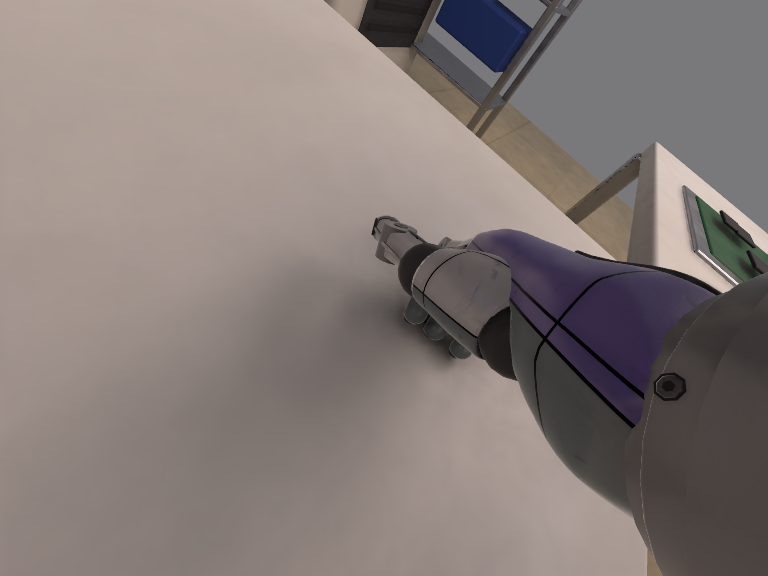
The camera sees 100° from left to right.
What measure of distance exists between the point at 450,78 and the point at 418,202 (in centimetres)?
177.1

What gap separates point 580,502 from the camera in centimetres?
18.3

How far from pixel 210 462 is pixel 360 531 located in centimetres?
6.6

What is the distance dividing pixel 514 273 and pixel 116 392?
148mm

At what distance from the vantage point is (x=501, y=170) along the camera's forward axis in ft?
1.267

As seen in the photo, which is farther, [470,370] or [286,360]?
[470,370]

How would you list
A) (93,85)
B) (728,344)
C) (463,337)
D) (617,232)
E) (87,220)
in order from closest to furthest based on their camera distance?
(728,344), (463,337), (87,220), (93,85), (617,232)

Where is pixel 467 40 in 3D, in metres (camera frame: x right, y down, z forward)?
(0.393, -1.164, 1.506)

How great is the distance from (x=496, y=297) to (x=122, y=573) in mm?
141

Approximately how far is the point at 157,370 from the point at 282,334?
0.172ft

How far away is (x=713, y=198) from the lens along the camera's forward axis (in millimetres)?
928

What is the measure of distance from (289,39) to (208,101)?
0.164m

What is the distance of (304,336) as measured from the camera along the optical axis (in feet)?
0.543

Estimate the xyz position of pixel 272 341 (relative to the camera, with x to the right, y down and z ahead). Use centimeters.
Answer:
(-5.5, 2.6, 15.7)

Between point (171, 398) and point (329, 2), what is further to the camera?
point (329, 2)

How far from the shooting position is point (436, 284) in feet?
0.340

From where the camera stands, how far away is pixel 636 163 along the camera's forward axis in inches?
41.86

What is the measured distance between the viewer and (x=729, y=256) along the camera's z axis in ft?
1.945

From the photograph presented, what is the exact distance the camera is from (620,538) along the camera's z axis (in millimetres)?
182

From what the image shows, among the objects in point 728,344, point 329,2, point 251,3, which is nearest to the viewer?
point 728,344

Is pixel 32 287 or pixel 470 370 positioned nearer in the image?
pixel 32 287

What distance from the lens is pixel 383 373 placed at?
17.4 cm

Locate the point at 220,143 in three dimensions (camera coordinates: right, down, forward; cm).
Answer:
(-10.9, -9.6, 21.3)
